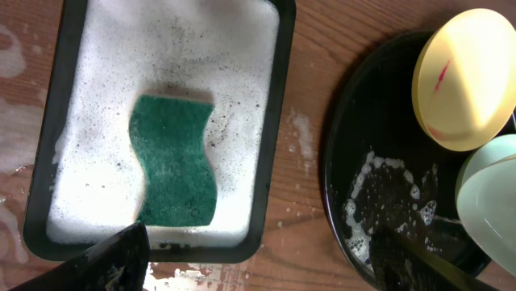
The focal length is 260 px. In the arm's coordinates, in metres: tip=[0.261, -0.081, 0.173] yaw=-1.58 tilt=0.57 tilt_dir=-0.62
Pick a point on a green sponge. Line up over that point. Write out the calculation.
Green sponge: pixel (167, 122)
Going straight down, the gripper lands at: (199, 182)
Offset right in the picture ≈ -0.029 m
Offset up in the picture ≈ 0.054 m
Picture right, in the arm's axes = (cos(yaw), sin(yaw)) = (cos(-1.58), sin(-1.58)) = (-0.009, -1.000)
Picture up, in the arm's axes = (-sin(yaw), cos(yaw)) = (1.000, -0.009)
Move = offset right × picture right + offset up × picture up = -0.029 × (-0.009, -1.000) + 0.054 × (1.000, -0.009) = (0.054, 0.029) m
Target = tip + move = (0.261, -0.081) + (0.054, 0.029) = (0.315, -0.052) m
Length of the move = √(0.054² + 0.029²) = 0.061 m
Lined up to begin with (within 0.02 m)? 0.061 ≥ 0.02, so no
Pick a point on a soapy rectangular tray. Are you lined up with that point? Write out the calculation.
Soapy rectangular tray: pixel (51, 250)
Going straight down, the gripper lands at: (199, 182)
Offset right in the picture ≈ -0.117 m
Offset up in the picture ≈ -0.053 m
Picture right, in the arm's axes = (cos(yaw), sin(yaw)) = (cos(-1.58), sin(-1.58)) = (-0.009, -1.000)
Picture up, in the arm's axes = (-sin(yaw), cos(yaw)) = (1.000, -0.009)
Move = offset right × picture right + offset up × picture up = -0.117 × (-0.009, -1.000) + (-0.053) × (1.000, -0.009) = (-0.052, 0.117) m
Target = tip + move = (0.261, -0.081) + (-0.052, 0.117) = (0.209, 0.036) m
Length of the move = √((-0.052)² + 0.117²) = 0.128 m
Lined up (within 0.02 m)? 0.128 ≥ 0.02, so no
